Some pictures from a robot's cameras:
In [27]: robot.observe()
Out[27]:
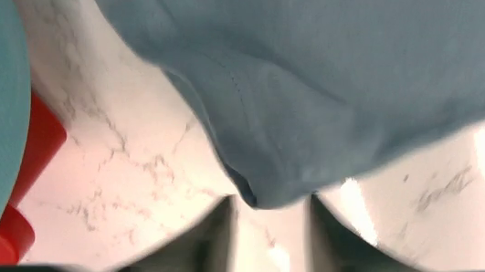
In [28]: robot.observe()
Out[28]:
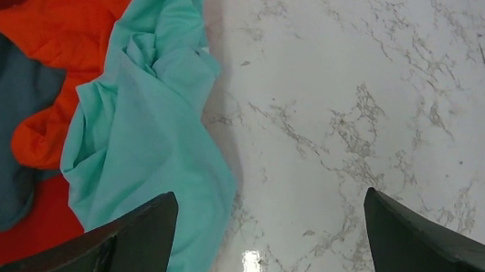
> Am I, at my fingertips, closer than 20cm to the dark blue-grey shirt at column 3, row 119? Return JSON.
{"estimate": false}
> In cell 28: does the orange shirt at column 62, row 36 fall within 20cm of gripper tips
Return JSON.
{"estimate": false}
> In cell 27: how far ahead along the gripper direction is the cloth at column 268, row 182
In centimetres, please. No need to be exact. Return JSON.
{"estimate_cm": 2}
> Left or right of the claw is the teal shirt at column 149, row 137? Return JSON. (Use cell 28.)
{"estimate": "left"}
